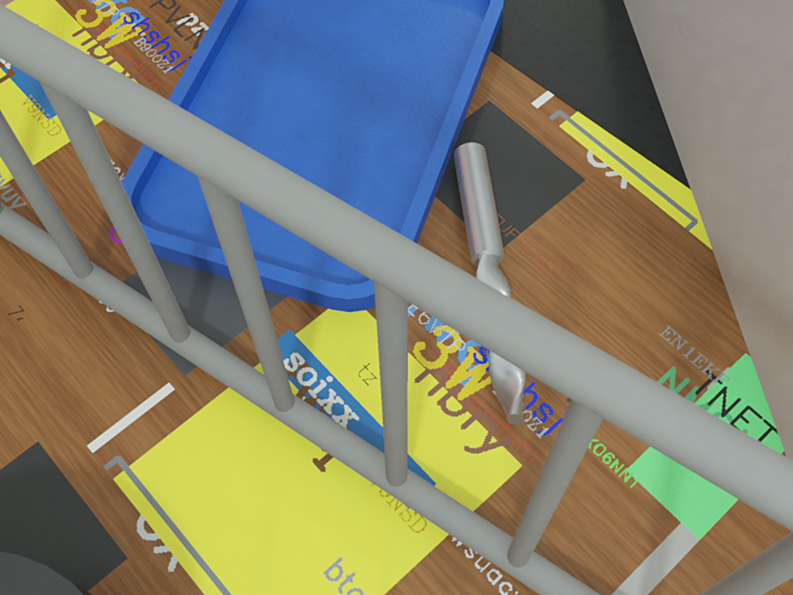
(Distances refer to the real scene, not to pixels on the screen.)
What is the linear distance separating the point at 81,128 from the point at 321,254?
14.1cm

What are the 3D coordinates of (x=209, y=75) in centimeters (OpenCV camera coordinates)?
(-7.8, -9.3, 39.9)

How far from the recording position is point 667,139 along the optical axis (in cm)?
38.5

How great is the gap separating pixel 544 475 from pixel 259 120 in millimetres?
222

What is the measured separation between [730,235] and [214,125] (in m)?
0.204

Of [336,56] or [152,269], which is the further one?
[336,56]

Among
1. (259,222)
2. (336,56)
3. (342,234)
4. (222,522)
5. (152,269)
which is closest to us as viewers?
(342,234)

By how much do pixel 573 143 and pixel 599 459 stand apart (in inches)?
5.20

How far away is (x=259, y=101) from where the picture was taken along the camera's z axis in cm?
39.2

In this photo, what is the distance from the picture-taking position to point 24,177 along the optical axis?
0.948 feet

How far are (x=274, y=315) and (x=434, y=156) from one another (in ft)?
0.287

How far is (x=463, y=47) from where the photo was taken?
0.404m

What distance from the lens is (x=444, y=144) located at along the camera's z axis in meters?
0.372

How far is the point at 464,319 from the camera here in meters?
0.175

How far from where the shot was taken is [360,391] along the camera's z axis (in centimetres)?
33.6

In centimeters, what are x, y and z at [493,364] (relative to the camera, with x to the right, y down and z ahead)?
(3.4, 2.3, 33.1)

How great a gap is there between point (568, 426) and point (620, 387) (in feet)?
0.080

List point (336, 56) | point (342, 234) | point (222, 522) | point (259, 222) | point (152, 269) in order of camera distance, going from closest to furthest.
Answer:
point (342, 234)
point (152, 269)
point (222, 522)
point (259, 222)
point (336, 56)

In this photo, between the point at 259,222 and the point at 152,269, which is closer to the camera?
the point at 152,269

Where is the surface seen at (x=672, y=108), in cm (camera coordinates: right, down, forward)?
(11.0, -7.6, 38.1)

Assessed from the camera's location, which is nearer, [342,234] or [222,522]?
[342,234]

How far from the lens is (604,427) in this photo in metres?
0.329

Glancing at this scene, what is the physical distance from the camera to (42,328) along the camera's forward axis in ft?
1.144
